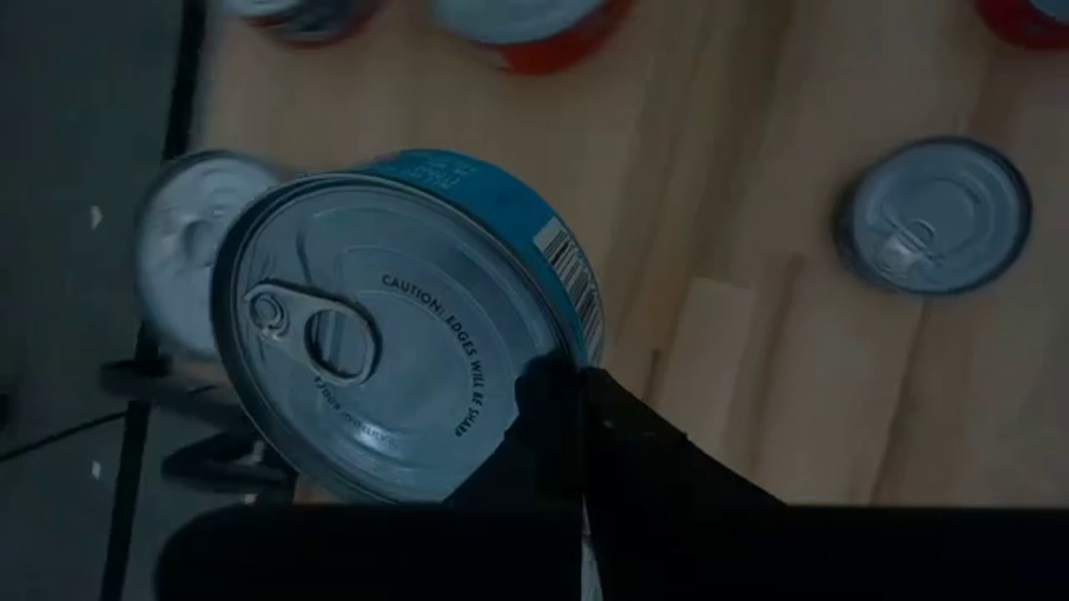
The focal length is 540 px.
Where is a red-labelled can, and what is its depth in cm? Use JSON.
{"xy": [306, 27], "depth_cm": 21.4}
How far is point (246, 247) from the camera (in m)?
0.116
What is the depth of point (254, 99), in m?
0.239
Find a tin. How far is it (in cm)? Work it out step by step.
Position in the image: (932, 216)
Endpoints: (932, 139), (932, 294)
Size in the image = 294 - 139 = 155 px
Physical size ≈ 8.3 cm
Depth = focal length * physical size / size in the image = 540 * 8.3 / 155 = 28.9 cm
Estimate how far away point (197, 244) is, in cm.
21.3
